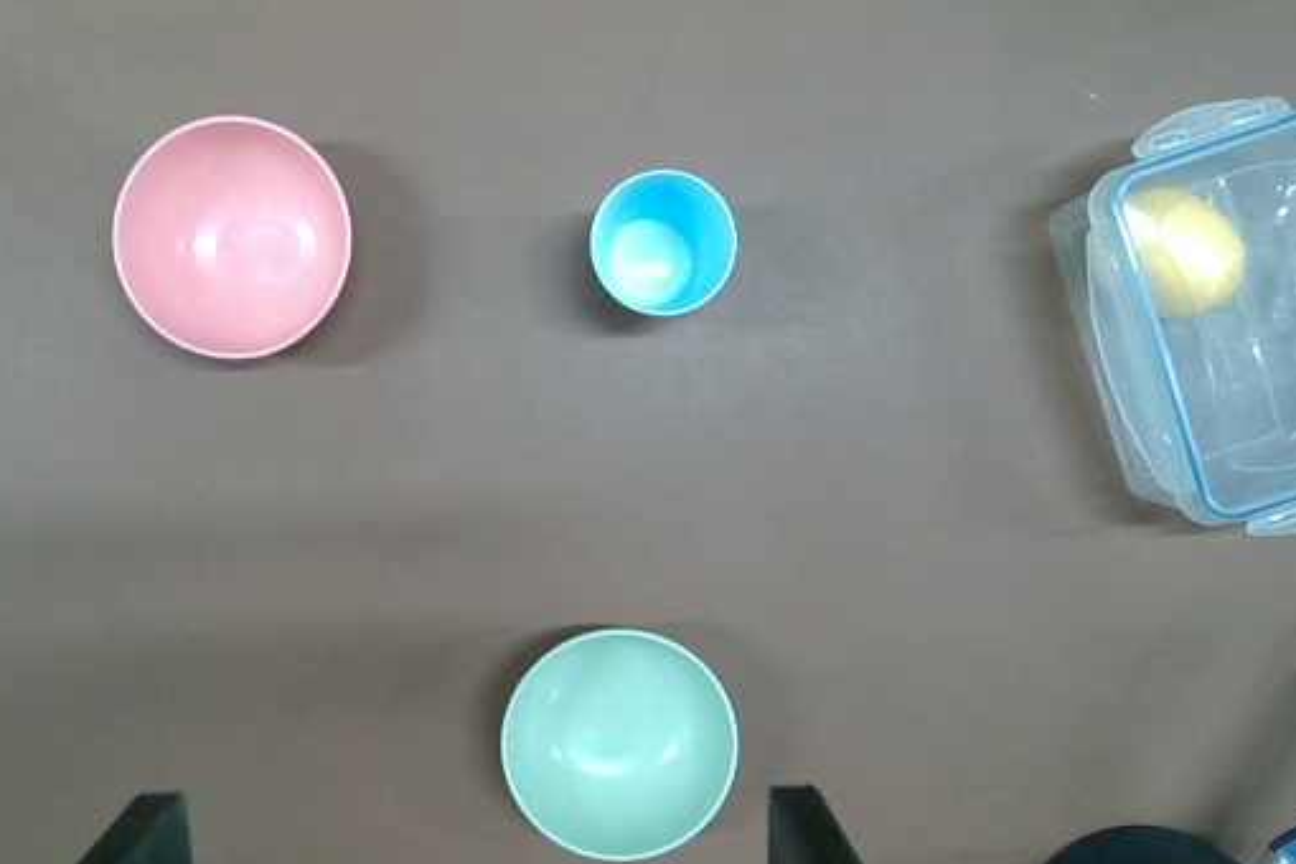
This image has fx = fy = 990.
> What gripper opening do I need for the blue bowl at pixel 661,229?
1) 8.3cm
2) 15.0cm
1
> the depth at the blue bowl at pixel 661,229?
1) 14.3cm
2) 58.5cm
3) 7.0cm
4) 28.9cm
2
